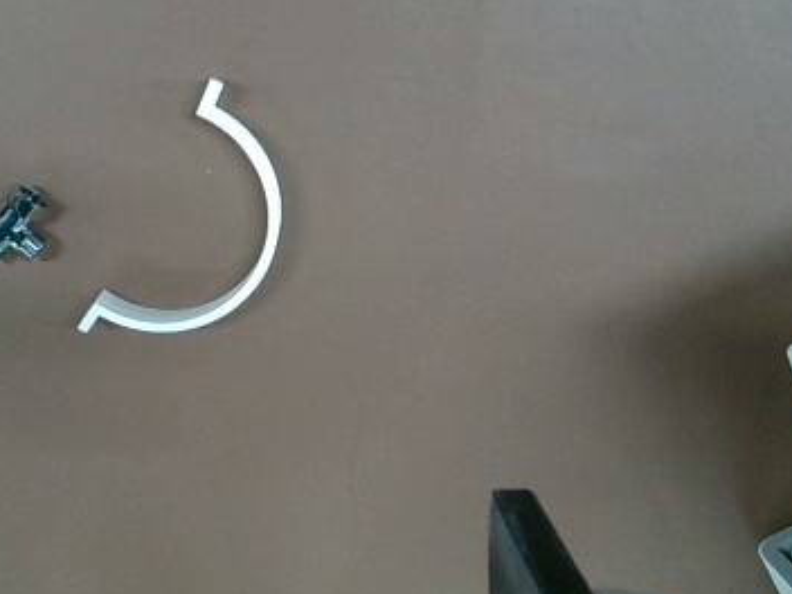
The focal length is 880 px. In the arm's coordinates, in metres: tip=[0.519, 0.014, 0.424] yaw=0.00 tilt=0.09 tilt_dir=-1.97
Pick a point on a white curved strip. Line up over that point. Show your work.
White curved strip: at (163, 320)
Spot straight below the gripper: (300, 165)
Offset right in the picture ≈ -0.096 m
Offset up in the picture ≈ -0.105 m
Picture right, in the arm's axes = (cos(yaw), sin(yaw)) = (cos(0.00), sin(0.00)) = (1.000, 0.000)
Picture up, in the arm's axes = (-sin(yaw), cos(yaw)) = (0.000, 1.000)
Move = offset right * picture right + offset up * picture up = -0.096 * (1.000, 0.000) + (-0.105) * (0.000, 1.000) = (-0.096, -0.105) m
New position = tip + move = (0.519, 0.014) + (-0.096, -0.105) = (0.423, -0.091) m
Length of the move = sqrt((-0.096)^2 + (-0.105)^2) = 0.142 m
Already lined up (within 0.02 m)? 0.142 >= 0.02, so no
